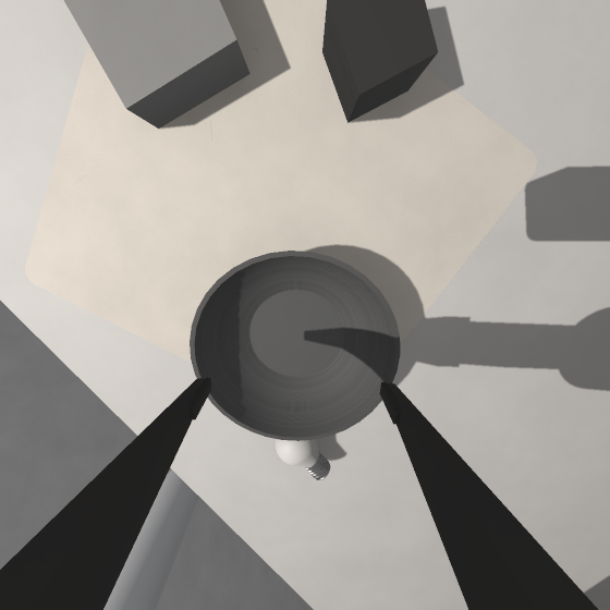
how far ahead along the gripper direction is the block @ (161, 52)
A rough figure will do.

About 4 cm, forward only.

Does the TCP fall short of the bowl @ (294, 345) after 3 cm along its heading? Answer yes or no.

yes

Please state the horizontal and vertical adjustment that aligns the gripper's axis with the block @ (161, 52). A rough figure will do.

Move the gripper 6 cm to the left and 16 cm up.

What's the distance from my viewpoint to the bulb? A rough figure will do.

20 cm, roughly.

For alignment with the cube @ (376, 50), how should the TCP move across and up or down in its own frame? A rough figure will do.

The offset is 4 cm to the right and 15 cm up.

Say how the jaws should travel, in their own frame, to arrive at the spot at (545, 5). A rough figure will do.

13 cm to the right, 19 cm up and 7 cm forward in the hand's frame.

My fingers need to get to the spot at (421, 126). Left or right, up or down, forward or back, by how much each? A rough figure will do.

The fingertips need to go 8 cm to the right, 13 cm up and 7 cm forward.

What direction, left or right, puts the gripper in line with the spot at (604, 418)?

Confirmed: right.

